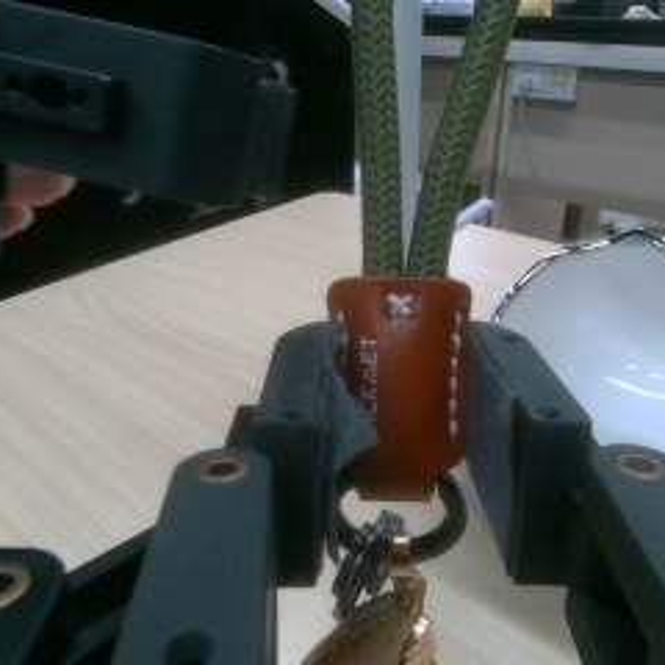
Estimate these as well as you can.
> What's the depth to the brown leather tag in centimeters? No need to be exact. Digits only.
8
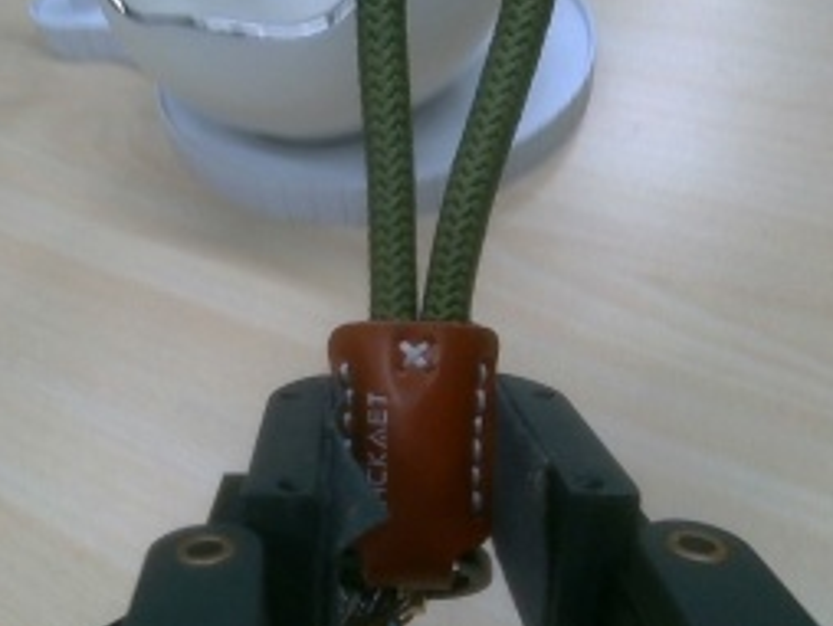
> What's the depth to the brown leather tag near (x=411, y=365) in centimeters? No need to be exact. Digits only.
8
